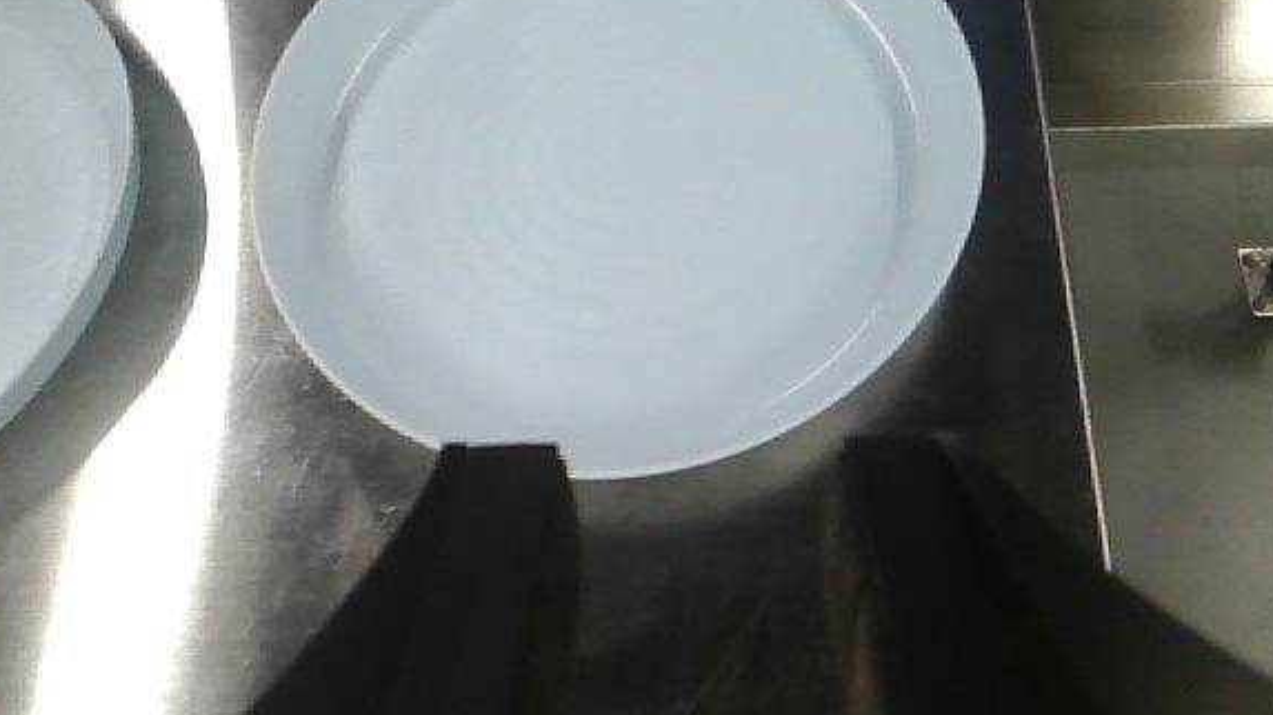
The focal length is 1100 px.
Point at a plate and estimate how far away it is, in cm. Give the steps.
Position in the image: (620, 147)
Opposite edges: (272, 83), (964, 238)
Span in the image = sqrt((964 - 272)**2 + (238 - 83)**2) = 709 px
Real span ~ 18.5 cm
Distance from the camera = focal length * real span / span in the image = 1100 * 18.5 / 709 = 28.7 cm
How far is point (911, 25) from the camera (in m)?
0.297
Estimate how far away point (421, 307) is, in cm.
27.8
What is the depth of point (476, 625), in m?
0.081
